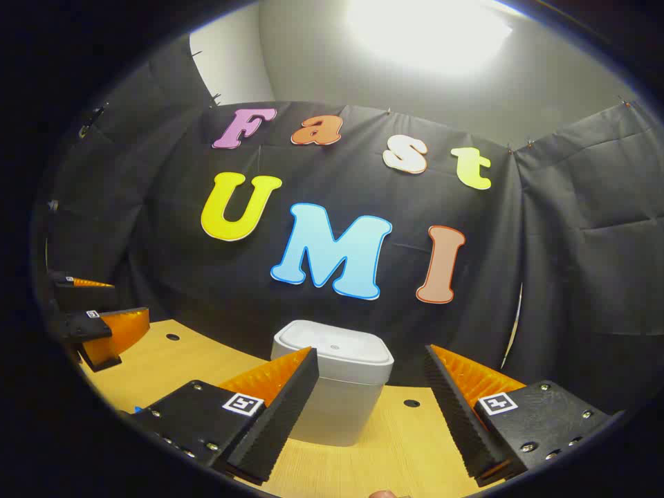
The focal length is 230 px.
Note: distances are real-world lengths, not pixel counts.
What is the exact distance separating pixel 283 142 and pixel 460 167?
749 mm

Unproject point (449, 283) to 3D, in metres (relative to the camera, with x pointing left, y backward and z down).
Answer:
(-0.396, -0.667, 0.133)

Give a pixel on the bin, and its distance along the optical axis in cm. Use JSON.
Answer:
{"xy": [334, 388], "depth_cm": 28.4}

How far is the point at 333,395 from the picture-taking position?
28.3 cm

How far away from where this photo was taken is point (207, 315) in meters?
0.707

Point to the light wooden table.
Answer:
(404,443)

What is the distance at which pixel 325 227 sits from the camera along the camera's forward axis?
69.5 centimetres

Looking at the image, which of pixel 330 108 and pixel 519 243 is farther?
pixel 330 108

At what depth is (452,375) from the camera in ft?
0.293

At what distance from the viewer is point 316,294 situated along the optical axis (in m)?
0.669

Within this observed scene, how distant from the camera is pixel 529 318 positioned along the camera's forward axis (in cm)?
49.4

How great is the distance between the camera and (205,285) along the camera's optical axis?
0.712m

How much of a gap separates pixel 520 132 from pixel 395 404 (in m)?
1.603

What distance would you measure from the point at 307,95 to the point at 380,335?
136.0cm

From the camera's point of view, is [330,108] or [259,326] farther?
[330,108]

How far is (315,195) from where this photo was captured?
73.8 centimetres

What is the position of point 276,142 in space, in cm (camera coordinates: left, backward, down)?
(25.5, -81.6, -50.7)

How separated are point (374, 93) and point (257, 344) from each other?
1.414 metres

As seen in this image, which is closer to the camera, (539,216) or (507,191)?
(539,216)
